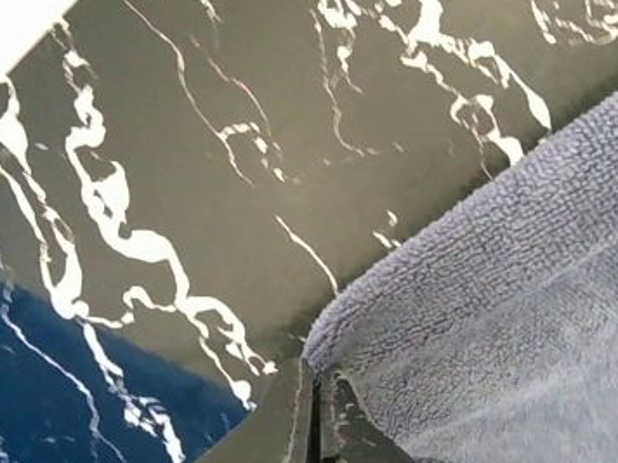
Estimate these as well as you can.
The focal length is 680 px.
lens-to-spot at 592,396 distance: 202 mm
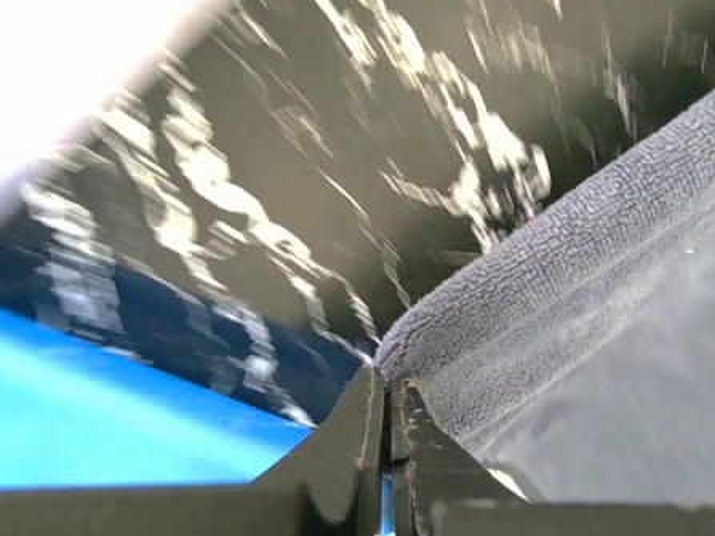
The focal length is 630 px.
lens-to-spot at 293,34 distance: 392 mm
